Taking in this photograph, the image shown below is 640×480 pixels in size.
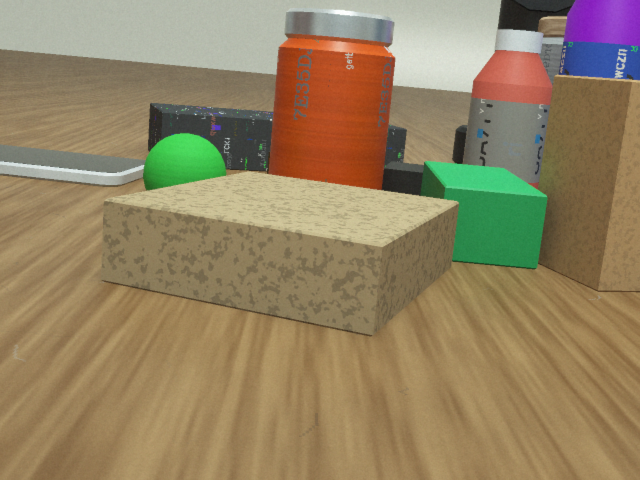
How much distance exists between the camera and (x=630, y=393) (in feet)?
0.73

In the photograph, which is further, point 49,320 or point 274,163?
point 274,163

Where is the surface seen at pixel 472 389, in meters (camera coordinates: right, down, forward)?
(0.039, 0.038, 0.216)

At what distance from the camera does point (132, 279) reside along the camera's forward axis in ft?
0.91

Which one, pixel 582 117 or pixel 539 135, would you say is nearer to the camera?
pixel 582 117

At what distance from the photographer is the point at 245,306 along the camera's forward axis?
263 mm

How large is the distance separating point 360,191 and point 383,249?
0.334ft

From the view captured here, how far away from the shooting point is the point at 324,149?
1.393ft

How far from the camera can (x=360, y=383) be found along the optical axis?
21.3 centimetres

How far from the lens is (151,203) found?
0.901 feet

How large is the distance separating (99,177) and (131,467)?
33.1 centimetres

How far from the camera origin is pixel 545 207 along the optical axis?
0.36 meters

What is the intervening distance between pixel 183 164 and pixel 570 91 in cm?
17.4

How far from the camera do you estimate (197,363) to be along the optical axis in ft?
0.71

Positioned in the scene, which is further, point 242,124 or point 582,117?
point 242,124

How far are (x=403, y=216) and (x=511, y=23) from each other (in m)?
0.48

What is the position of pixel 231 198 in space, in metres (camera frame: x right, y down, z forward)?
(-0.032, -0.015, 0.299)
